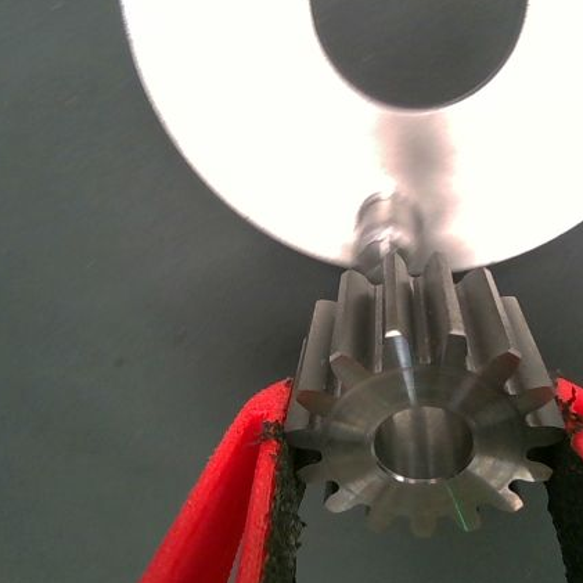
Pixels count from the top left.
**Question:** Switching sharp focus from the gear to the shiny round metal disc, should the focus distance move nearer or farther?
**Answer:** farther

**Question:** With y measured upward from the image's bottom edge, which of the gear or the shiny round metal disc comes first when sorting by y descending?
**Answer:** the shiny round metal disc

**Question:** Suppose the planner mirrors the frame horizontally. Which side, right or left, holds the gear?
**Answer:** left

